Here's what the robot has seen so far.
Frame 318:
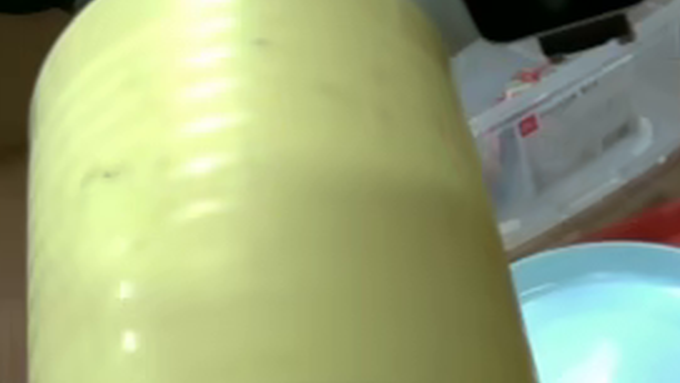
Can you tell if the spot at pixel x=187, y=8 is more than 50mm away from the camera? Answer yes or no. yes
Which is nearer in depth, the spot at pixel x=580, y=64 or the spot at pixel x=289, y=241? the spot at pixel x=289, y=241
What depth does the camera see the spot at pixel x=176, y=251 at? 97mm
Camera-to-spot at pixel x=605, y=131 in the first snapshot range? 500mm
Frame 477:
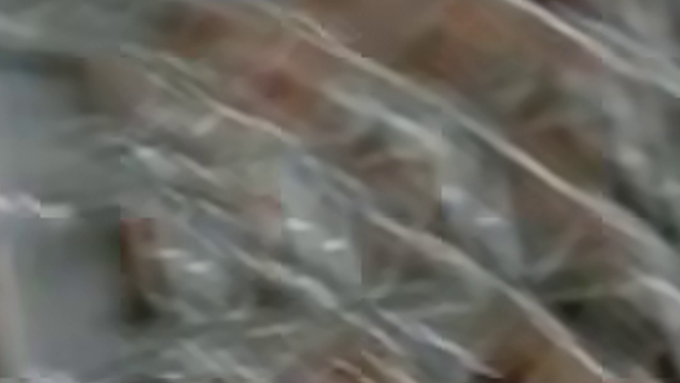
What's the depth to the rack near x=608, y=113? 244mm
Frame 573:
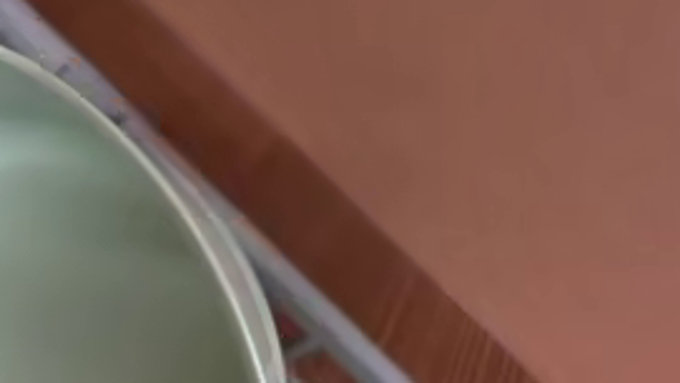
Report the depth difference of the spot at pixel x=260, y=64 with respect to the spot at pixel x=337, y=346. 137mm
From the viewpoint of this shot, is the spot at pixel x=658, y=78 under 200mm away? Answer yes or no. no
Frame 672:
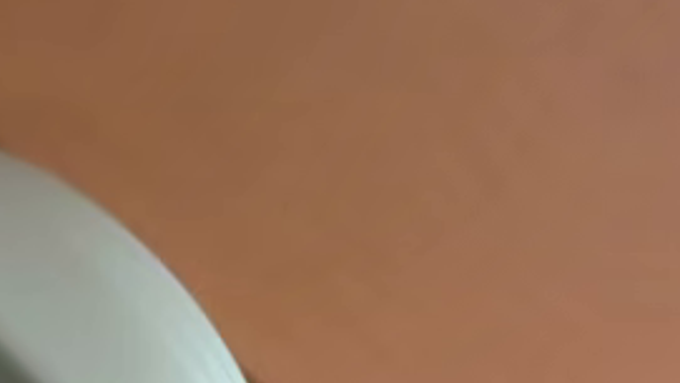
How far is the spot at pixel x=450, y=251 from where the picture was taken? 385mm
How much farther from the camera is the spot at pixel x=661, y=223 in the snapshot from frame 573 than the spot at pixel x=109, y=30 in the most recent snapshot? 114mm
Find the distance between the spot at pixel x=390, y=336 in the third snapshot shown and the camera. 460mm
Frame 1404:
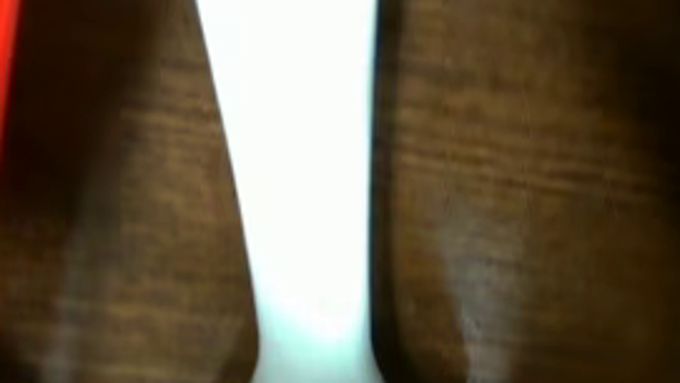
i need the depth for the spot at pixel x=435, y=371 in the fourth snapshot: 441mm
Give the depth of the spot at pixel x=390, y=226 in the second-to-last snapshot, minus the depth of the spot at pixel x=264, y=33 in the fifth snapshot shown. 302mm
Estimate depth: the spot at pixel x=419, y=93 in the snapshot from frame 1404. 82mm
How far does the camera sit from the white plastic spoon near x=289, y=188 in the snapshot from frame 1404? 81mm
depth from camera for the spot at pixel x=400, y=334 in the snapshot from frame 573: 467mm
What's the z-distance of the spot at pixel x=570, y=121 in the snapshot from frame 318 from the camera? 482mm
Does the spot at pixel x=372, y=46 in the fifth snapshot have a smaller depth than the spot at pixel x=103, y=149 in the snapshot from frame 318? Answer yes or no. yes
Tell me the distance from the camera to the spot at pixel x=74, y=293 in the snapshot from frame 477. 303mm
